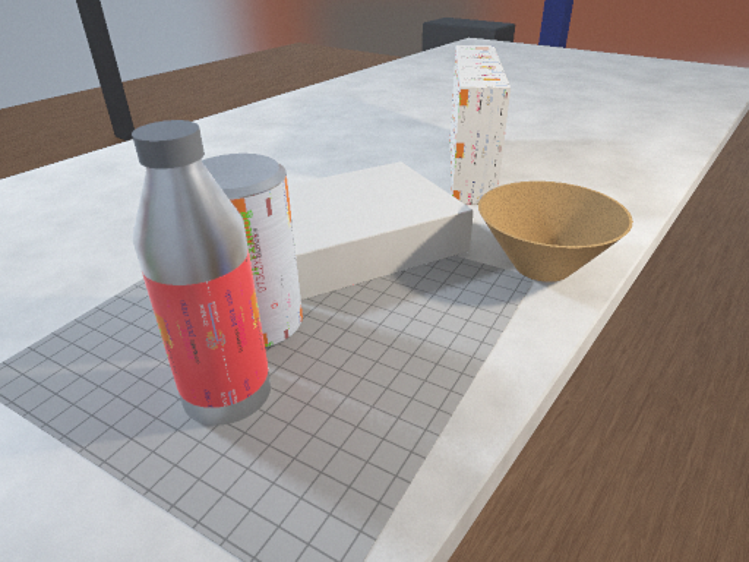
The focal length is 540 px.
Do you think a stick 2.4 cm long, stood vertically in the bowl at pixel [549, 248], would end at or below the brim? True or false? True
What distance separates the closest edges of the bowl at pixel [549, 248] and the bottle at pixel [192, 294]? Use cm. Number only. 19.2
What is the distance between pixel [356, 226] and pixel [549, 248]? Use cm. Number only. 15.2
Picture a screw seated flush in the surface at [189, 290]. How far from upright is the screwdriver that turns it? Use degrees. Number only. 90
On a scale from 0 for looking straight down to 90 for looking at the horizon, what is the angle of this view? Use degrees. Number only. 56
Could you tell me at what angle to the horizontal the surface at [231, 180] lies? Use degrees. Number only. 0
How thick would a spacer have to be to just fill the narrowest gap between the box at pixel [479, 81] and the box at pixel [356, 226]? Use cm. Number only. 4.1
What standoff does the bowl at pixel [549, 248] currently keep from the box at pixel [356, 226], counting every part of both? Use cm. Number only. 1.1
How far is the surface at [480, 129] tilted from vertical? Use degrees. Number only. 0
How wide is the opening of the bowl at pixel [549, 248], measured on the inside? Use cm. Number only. 11.4
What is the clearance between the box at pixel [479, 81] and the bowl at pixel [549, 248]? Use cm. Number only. 6.3
